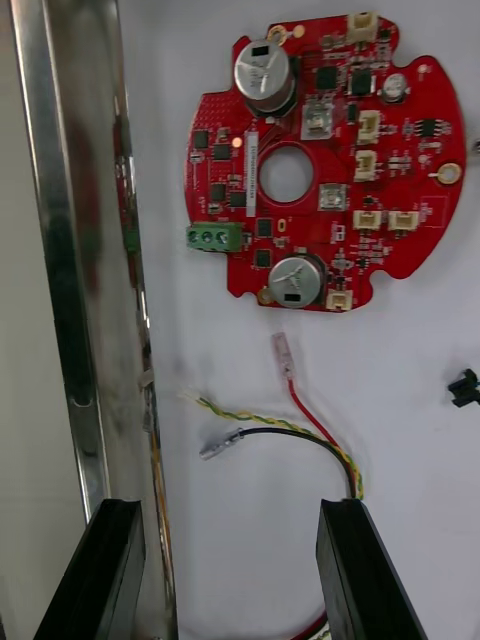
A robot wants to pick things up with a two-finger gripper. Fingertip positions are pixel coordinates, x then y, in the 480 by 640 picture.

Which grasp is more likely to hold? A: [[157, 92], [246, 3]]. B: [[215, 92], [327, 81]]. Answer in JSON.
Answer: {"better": "B", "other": "misses"}

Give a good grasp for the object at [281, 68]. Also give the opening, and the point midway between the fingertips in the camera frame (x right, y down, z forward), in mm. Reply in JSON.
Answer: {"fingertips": [[220, 123], [322, 39]], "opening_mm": 39, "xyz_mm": [12, -74, 123]}

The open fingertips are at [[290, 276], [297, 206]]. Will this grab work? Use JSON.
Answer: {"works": false, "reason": "misses"}

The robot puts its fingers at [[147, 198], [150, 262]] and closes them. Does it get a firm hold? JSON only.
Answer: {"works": false, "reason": "misses"}

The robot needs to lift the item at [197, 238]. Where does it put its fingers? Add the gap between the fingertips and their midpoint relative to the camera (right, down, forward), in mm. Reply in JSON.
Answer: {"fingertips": [[217, 190], [217, 280]], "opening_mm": 31, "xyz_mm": [-5, -29, 140]}

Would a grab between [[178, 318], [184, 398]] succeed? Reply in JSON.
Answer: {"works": false, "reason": "misses"}

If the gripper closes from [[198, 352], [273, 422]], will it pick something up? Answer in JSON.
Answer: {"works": false, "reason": "misses"}

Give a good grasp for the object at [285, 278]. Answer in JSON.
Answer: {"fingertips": [[259, 238], [336, 322]]}

